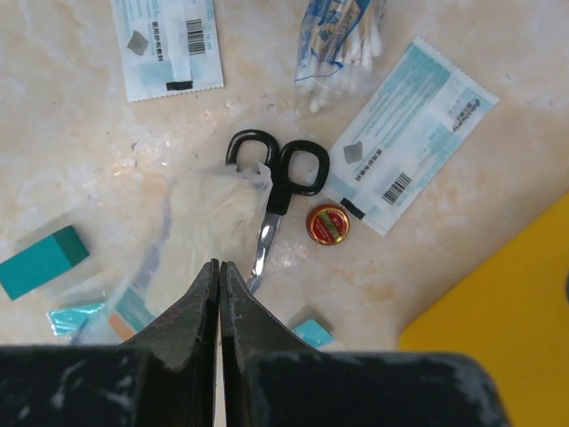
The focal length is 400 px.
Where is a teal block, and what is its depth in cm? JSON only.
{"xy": [59, 252], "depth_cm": 24.4}
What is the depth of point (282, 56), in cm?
23.3
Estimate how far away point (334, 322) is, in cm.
26.6
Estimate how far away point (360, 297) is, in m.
0.260
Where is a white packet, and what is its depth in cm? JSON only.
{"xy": [426, 108], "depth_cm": 23.1}
